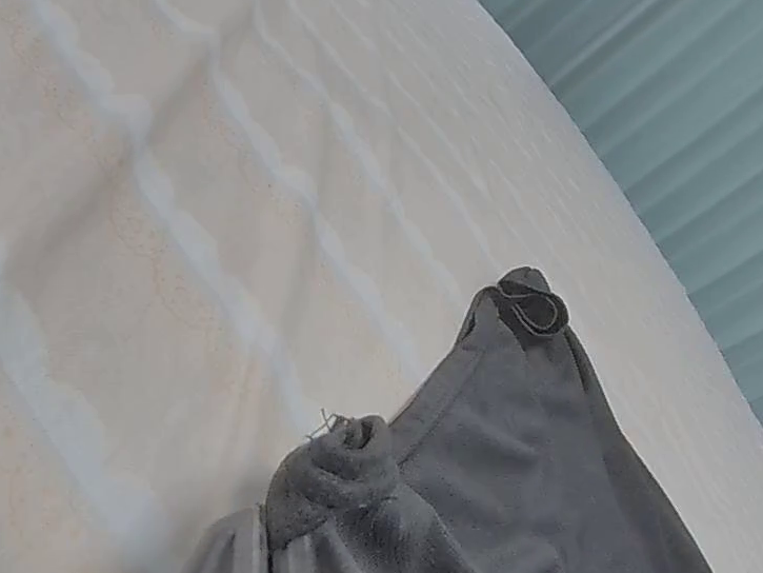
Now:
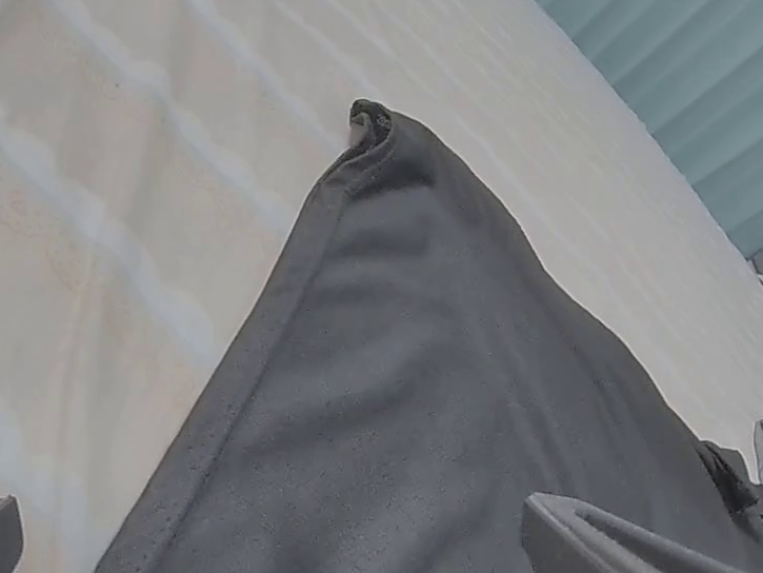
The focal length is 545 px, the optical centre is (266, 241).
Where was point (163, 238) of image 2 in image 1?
[308, 350]
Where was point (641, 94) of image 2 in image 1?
[682, 255]
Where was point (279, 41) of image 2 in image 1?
[401, 168]
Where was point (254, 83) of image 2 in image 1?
[382, 207]
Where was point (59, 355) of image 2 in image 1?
[212, 455]
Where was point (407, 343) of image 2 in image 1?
[500, 485]
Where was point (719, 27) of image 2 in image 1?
out of view
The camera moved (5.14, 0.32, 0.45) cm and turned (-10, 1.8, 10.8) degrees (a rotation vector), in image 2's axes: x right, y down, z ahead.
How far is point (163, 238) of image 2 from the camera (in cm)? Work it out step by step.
Same point in image 1: (308, 350)
Lens distortion: small
With the camera's turn undone = (308, 350) rotated by (10, -1.8, -10.8) degrees = (301, 246)
Disparity in x = 301 - 163 = 138 px
Pixels from centre = 301 - 266 = 35 px
Depth = (focal length * move right - pixels from centre * move ahead) / disparity = (545 * 5.14 - 35 * 0.45) / 138 = (2801.3 - 15.75) / 138 = 2785.55 / 138 = 20.2 cm
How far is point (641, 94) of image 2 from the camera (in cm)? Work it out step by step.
Same point in image 1: (682, 255)
Lens distortion: too large to triangulate
Depth ~ 133.7 cm
